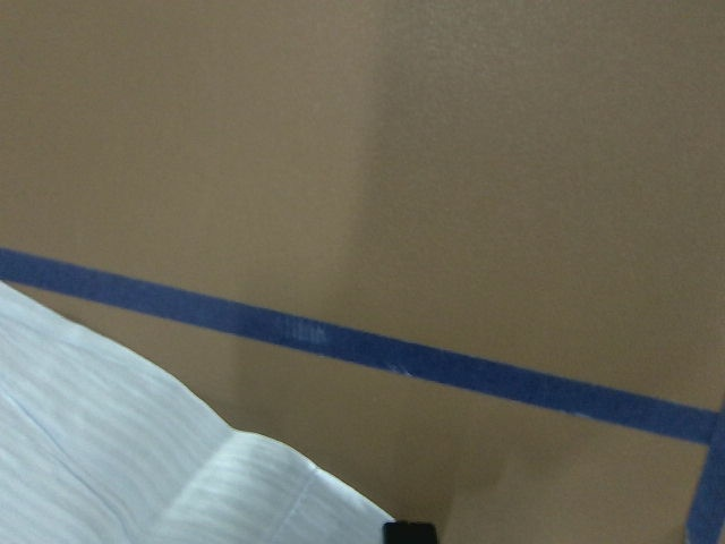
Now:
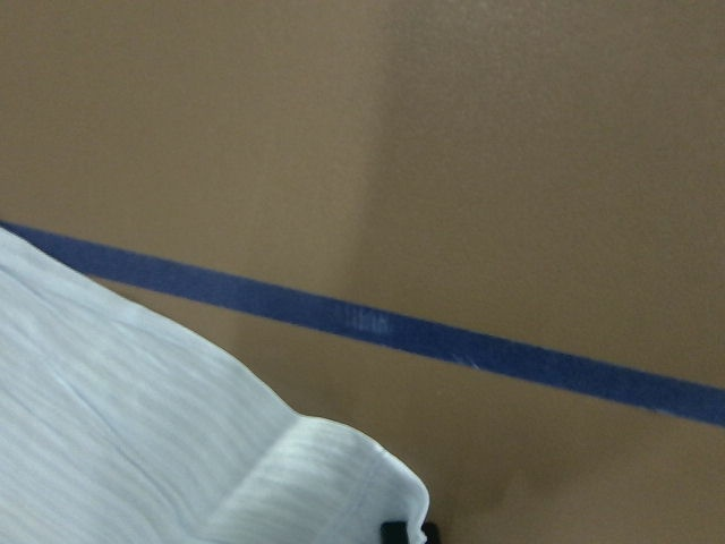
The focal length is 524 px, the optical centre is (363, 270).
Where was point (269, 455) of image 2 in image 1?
[206, 467]
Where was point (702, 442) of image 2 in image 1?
[620, 443]
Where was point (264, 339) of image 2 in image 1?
[205, 354]
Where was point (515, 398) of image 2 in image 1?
[445, 405]
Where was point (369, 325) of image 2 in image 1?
[305, 339]
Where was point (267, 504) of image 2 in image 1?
[210, 514]
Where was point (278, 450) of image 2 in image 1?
[215, 463]
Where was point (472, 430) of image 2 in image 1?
[405, 436]
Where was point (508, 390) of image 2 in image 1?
[437, 398]
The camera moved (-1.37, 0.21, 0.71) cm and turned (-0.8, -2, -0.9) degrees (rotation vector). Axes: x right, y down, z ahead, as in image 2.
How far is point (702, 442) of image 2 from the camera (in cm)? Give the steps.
Same point in image 1: (620, 443)
Lens distortion: small
Without the rotation = (620, 443) rotated by (0.8, 2, 0.9) degrees = (639, 442)
Disparity in x = 639 - 702 = -63 px
Pixels from centre = 639 - 363 = 276 px
Depth = (focal length · move right - pixels from centre · move ahead) / disparity = (524 · (-1.37) - 276 · 0.71) / (-63) = (-717.88 - 195.96) / (-63) = -913.84 / (-63) = 14.5 cm
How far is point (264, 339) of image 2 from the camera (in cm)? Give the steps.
Same point in image 1: (205, 354)
Lens distortion: small
Without the rotation = (205, 354) rotated by (0.8, 2, 0.9) degrees = (224, 343)
Disparity in x = 224 - 264 = -40 px
Pixels from centre = 224 - 363 = -139 px
Depth = (focal length · move right - pixels from centre · move ahead) / disparity = (524 · (-1.37) - (-139) · 0.71) / (-40) = (-717.88 - (-98.69)) / (-40) = -619.19 / (-40) = 15.5 cm
